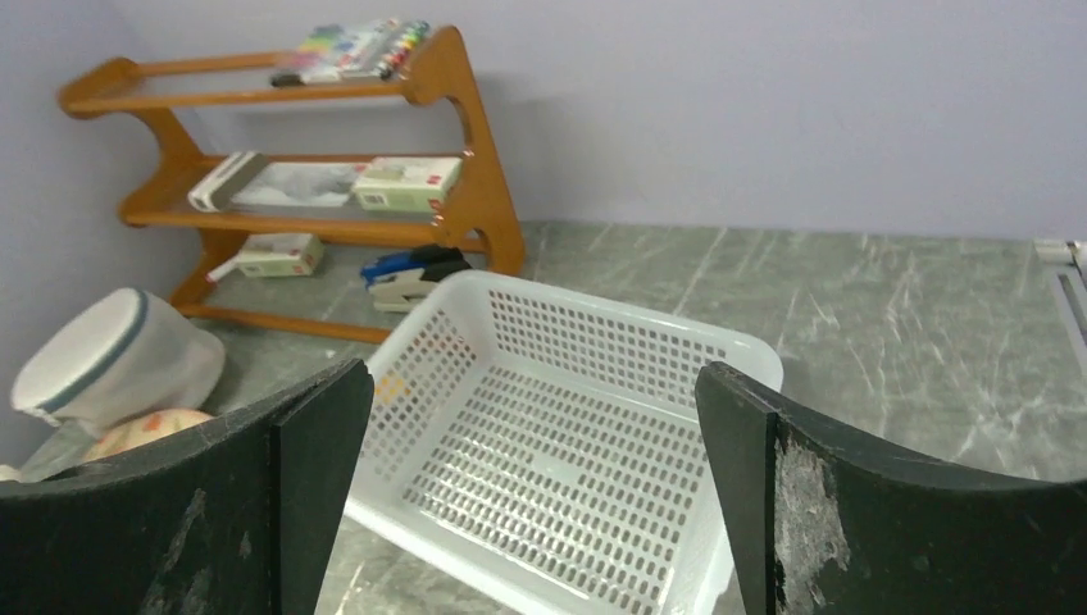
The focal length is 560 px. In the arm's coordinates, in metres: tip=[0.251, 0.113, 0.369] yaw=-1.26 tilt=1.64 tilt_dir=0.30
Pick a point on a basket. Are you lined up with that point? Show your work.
Basket: pixel (533, 481)
Spot straight below the gripper: below the image
Gap right in the image ≈ -0.083 m
Gap up in the image ≈ 0.156 m
Image right, in the arm's axes = (cos(yaw), sin(yaw)) = (cos(-1.26), sin(-1.26)) = (0.306, -0.952)
Image up, in the arm's axes = (-sin(yaw), cos(yaw)) = (0.952, 0.306)
Move = gap right × image right + gap up × image up = -0.083 × (0.306, -0.952) + 0.156 × (0.952, 0.306) = (0.123, 0.127) m
Goal = tip + move = (0.251, 0.113) + (0.123, 0.127) = (0.374, 0.240) m
Length of the move = √(0.123² + 0.127²) = 0.177 m
Lined up (within 0.02 m)? 0.177 ≥ 0.02, so no
